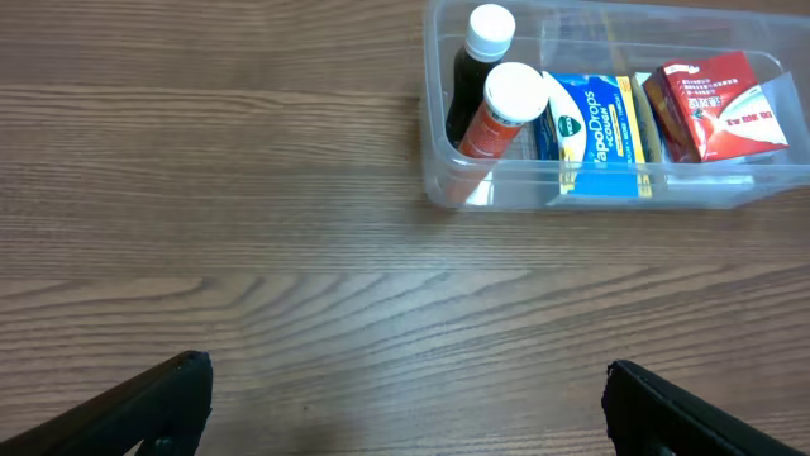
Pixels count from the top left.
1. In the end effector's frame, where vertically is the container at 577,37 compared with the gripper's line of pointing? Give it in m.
0.066 m up
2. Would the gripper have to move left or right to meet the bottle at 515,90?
right
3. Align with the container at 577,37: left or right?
right
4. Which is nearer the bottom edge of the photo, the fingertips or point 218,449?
point 218,449
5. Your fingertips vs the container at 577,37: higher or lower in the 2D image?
lower
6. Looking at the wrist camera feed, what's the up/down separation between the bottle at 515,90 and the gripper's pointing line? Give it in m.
0.043 m up
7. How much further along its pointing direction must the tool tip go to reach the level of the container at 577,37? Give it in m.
0.277 m
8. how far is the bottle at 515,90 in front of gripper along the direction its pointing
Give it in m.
0.151 m
